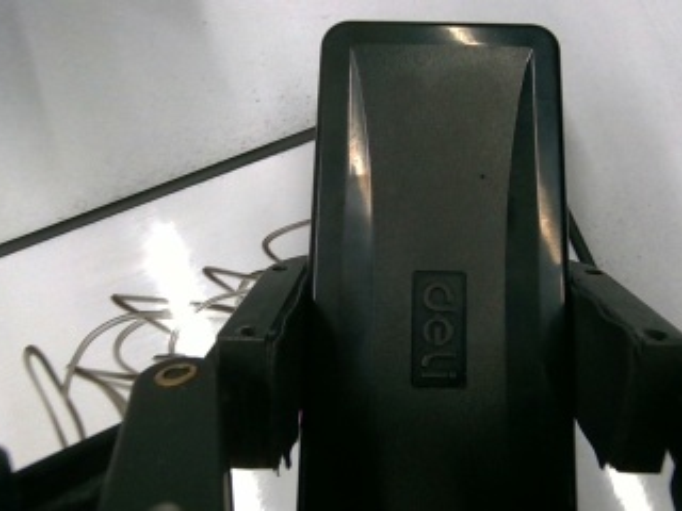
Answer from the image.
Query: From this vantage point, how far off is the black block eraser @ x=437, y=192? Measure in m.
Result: 0.078 metres
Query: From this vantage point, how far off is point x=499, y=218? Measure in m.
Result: 0.076 metres
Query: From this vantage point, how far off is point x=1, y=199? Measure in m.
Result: 0.132 metres
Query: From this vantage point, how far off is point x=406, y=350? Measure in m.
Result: 0.074 metres
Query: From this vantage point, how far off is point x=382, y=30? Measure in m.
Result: 0.084 metres
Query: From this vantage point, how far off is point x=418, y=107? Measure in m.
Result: 0.081 metres
